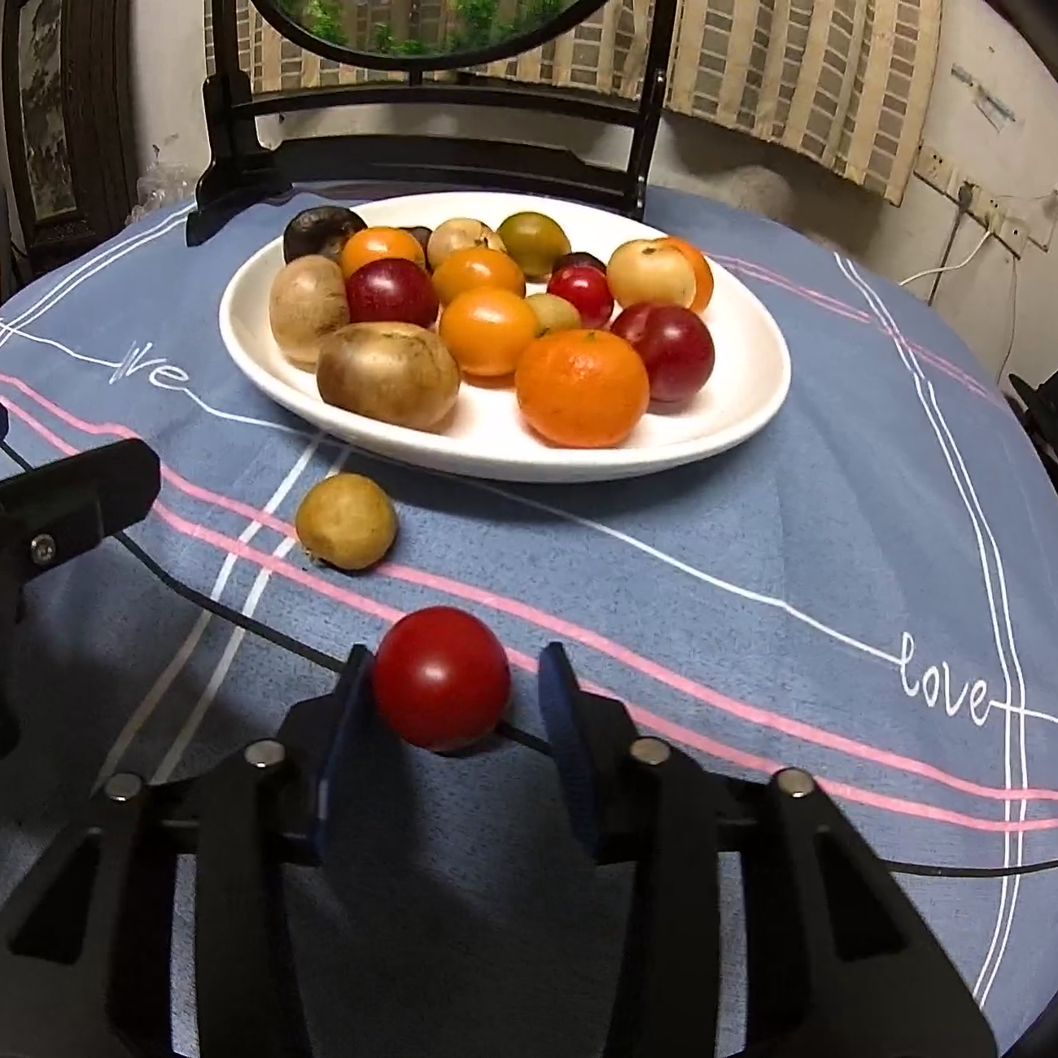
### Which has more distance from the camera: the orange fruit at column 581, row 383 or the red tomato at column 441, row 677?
the orange fruit

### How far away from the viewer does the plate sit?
12.3 cm

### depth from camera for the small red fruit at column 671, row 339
15.5 cm

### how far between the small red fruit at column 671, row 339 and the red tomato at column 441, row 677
13.7 cm

